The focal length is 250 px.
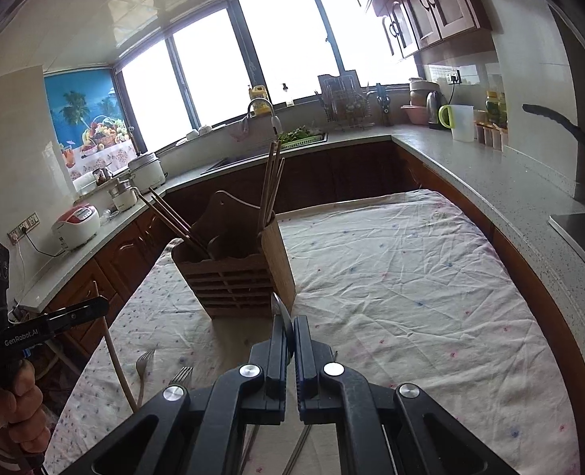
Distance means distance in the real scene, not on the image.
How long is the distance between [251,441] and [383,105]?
67.44 inches

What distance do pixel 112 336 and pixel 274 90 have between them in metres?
1.950

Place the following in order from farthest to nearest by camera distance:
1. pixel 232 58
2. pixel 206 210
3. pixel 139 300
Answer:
pixel 232 58, pixel 139 300, pixel 206 210

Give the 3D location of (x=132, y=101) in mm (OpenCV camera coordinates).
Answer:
(-1593, -1430, 1839)

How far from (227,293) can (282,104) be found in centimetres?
177.9

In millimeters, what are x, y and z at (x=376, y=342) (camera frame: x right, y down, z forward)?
(104, 126, 272)

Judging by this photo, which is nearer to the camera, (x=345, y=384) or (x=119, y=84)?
(x=345, y=384)

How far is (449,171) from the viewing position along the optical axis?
0.549 m

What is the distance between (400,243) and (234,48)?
209.1cm

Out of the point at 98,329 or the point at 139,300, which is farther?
the point at 98,329

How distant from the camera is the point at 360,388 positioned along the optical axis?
2.54 inches

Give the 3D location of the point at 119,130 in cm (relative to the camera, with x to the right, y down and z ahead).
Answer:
(-163.8, -107.2, 178.3)

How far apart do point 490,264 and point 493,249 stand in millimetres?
63

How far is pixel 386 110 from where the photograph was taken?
1.378 m

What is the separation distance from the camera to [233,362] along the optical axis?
296mm

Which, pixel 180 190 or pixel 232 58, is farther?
pixel 232 58

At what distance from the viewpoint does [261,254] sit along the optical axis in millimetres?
289

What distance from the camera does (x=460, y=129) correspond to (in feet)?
2.614

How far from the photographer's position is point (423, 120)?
1268 millimetres

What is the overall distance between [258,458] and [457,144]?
3.658ft

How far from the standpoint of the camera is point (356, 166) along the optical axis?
1.257 m

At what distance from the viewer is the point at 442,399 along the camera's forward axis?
17.8 centimetres

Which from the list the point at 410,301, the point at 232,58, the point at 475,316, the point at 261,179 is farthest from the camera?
the point at 232,58
